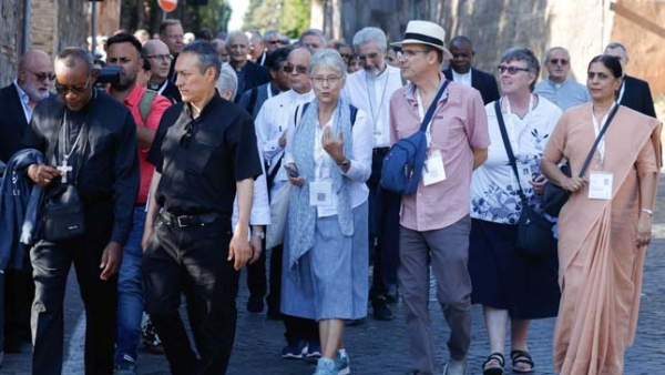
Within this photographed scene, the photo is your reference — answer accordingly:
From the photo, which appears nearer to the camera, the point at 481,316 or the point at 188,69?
the point at 188,69

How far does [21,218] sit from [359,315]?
95.7 inches

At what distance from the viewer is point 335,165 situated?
13390 mm

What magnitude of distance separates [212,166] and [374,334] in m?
4.44

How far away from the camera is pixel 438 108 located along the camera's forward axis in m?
12.8

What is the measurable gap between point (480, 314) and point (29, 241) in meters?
5.78

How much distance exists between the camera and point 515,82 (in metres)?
13.7

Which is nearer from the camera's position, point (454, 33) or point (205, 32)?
point (205, 32)

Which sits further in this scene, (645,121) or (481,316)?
(481,316)

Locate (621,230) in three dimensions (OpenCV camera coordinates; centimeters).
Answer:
(164, 24, 1274)

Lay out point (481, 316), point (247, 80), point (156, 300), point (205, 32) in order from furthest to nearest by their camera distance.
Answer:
point (205, 32) > point (247, 80) > point (481, 316) > point (156, 300)

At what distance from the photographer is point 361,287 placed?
13.5 m

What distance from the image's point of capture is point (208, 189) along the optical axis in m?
11.4

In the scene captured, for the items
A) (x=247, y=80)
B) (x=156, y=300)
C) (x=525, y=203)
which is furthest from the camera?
(x=247, y=80)

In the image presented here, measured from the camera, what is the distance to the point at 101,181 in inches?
469

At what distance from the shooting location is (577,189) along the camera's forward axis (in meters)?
12.8

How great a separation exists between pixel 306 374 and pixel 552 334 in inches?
101

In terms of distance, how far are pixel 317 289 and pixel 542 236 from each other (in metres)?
1.38

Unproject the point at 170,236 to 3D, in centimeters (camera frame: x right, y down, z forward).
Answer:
(-83, 25, 1144)

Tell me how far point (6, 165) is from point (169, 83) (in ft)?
12.5

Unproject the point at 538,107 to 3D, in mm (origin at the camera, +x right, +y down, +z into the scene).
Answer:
(1271, -497, 13866)

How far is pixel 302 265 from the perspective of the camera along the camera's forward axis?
13623 mm

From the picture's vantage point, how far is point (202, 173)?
37.2ft
